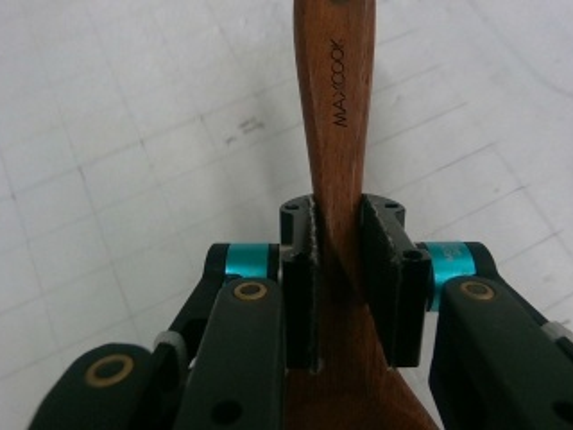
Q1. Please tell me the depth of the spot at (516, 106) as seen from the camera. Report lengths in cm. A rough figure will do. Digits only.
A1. 15

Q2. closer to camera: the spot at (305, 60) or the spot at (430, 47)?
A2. spot at (305, 60)

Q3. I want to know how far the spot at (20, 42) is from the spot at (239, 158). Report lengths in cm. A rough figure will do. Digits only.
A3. 11

